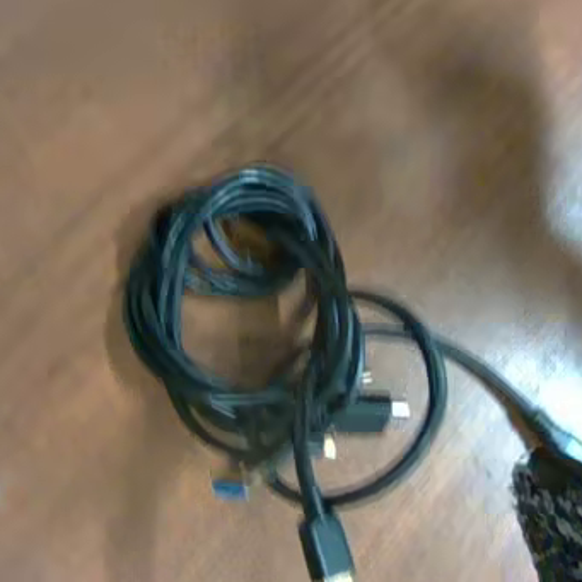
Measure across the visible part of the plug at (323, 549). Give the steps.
Actual size ≈ 1.4 cm
Opposite edges: (303, 554), (347, 545)
Apparent size = √((347 - 303)² + (554 - 545)²) = 45 px
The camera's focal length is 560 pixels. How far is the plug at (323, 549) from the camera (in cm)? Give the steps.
Depth = focal length · actual size / apparent size = 560 · 1.4 / 45 = 17.4 cm
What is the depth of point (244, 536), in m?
0.246
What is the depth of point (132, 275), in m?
0.259
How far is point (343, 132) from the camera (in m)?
0.299
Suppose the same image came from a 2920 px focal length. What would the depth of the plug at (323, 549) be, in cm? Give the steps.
Depth = focal length · actual size / apparent size = 2920 · 1.4 / 45 = 90.8 cm
